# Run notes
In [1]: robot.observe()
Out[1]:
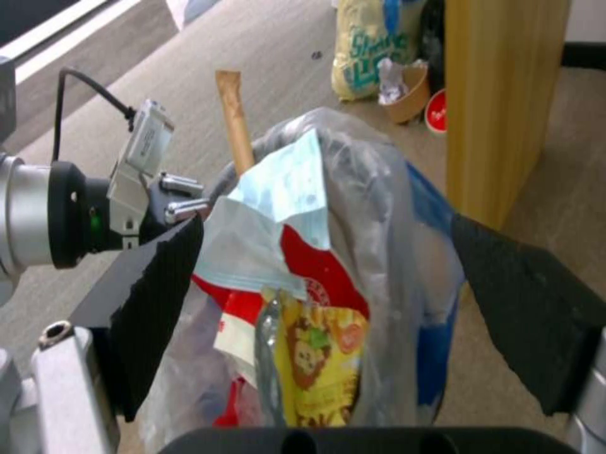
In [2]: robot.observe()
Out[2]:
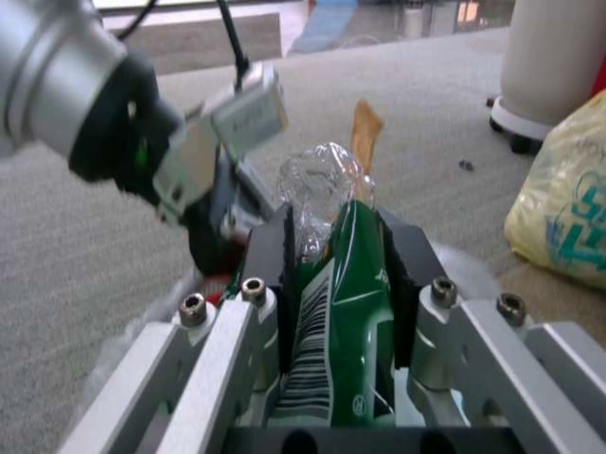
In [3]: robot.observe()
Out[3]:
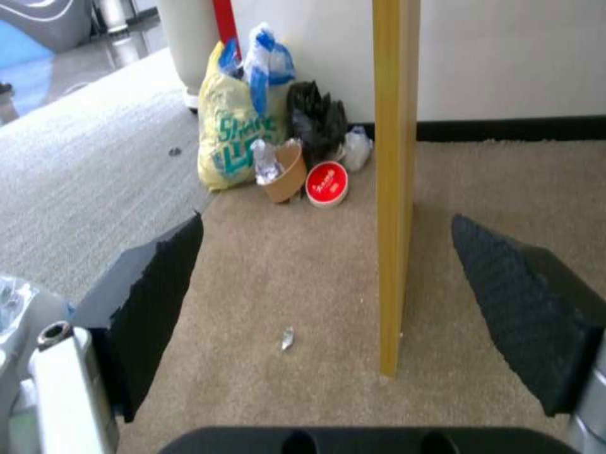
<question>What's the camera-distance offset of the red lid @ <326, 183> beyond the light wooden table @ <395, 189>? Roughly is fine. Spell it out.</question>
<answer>Forty-nine centimetres</answer>
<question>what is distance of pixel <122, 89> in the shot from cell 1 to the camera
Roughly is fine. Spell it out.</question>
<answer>One hundred ninety-five centimetres</answer>
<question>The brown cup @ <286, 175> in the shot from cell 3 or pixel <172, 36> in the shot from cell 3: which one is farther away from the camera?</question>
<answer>Pixel <172, 36> in the shot from cell 3</answer>
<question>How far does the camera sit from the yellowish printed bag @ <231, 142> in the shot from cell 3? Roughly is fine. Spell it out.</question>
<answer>Eighty-nine centimetres</answer>
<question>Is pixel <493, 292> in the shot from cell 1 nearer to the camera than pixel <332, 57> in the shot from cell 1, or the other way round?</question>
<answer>Pixel <493, 292> in the shot from cell 1</answer>
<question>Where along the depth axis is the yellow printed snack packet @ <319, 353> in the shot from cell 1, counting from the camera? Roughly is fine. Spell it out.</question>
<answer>Nineteen centimetres</answer>
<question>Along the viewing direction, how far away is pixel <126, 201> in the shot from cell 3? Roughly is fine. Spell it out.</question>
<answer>One hundred six centimetres</answer>
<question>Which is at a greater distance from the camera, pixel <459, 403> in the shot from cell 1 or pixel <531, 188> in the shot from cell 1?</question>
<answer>Pixel <531, 188> in the shot from cell 1</answer>
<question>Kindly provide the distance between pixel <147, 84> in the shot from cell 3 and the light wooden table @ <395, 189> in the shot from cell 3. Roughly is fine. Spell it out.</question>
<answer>Two hundred forty-one centimetres</answer>
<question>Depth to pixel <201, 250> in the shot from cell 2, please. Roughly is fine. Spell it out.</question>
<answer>Seventeen centimetres</answer>
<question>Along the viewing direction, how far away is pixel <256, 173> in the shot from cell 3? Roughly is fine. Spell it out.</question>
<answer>Eighty-seven centimetres</answer>
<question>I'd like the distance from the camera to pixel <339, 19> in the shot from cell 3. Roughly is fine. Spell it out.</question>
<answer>Eighty-nine centimetres</answer>
